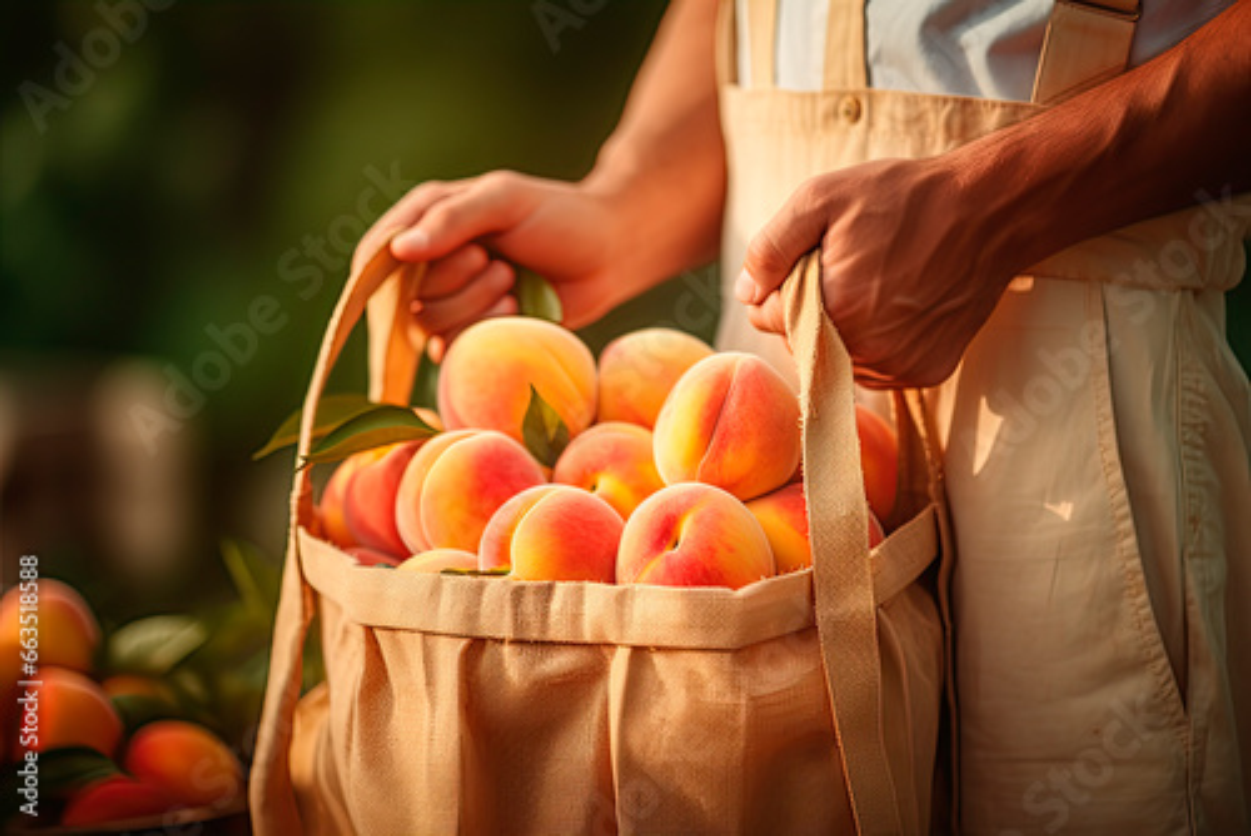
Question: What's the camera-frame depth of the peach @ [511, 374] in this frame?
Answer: 80.1 cm

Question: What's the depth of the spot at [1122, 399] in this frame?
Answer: 75.8 cm

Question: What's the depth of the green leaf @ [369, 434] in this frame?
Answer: 78.0 cm

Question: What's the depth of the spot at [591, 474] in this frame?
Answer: 75.9 cm

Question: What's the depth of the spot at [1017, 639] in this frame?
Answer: 75.6 cm

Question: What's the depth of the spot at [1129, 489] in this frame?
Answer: 75.6 cm

